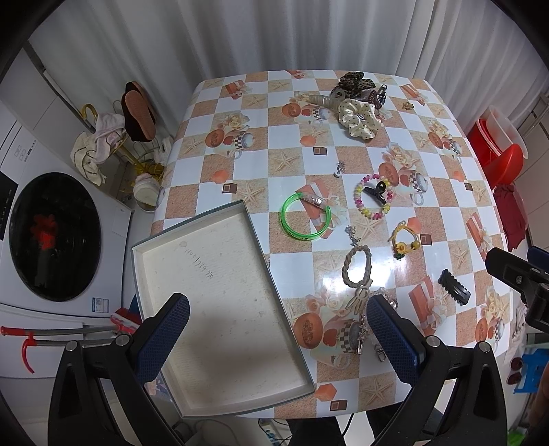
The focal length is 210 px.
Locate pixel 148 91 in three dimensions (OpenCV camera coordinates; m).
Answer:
(-0.516, -0.575, 0.591)

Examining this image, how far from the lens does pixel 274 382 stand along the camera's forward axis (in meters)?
0.25

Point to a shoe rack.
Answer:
[128, 147]

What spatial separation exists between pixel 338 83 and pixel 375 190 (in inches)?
11.93

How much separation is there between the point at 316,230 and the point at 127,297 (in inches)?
40.72

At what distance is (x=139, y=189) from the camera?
30.15 inches

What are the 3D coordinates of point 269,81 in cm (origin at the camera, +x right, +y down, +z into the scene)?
(-2.0, -40.3, 45.4)

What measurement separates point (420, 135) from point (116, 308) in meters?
1.32

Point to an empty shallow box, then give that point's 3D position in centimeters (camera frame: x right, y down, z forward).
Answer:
(220, 309), at (-8.2, 10.8, 28.5)

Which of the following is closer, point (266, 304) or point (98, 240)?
point (266, 304)

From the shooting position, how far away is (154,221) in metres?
0.35

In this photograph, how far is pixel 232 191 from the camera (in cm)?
34.9

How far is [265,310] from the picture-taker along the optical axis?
0.28 meters

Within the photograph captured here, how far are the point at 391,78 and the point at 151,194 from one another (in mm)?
1039

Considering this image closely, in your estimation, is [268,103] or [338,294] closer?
[338,294]

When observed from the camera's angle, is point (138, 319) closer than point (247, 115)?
No

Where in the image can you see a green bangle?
(305, 220)

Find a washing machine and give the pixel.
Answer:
[51,233]

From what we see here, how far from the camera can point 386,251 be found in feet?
0.97

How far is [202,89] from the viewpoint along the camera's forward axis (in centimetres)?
46.5

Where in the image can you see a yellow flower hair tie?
[405, 240]

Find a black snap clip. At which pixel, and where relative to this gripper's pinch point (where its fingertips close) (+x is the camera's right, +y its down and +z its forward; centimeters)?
(454, 286), offset (30.4, 5.5, 13.1)

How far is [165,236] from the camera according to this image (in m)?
0.31
